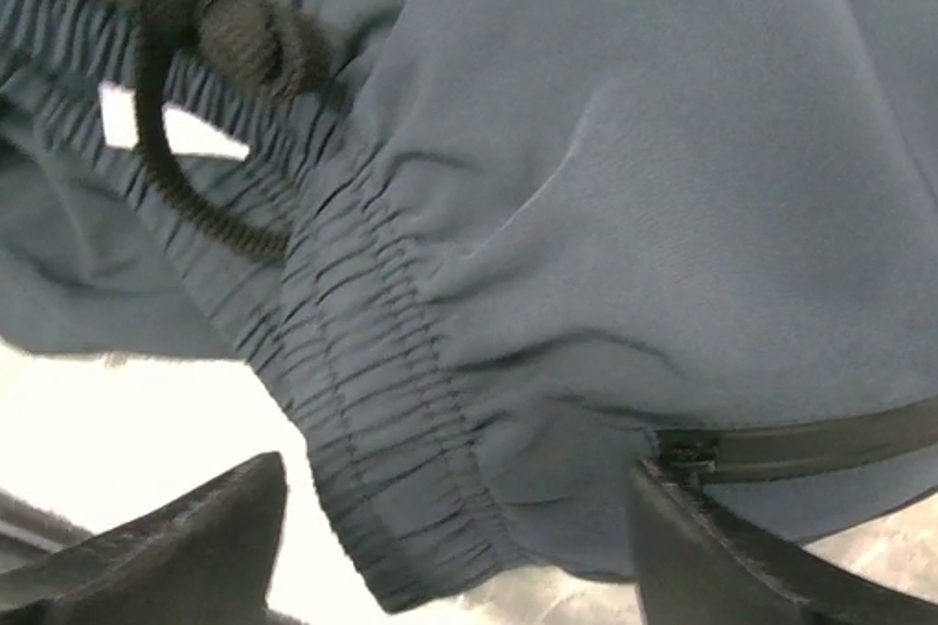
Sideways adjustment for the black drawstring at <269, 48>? 1.4 inches left to line up with the black drawstring at <269, 48>.
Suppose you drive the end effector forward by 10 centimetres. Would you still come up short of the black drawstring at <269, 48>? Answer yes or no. No.
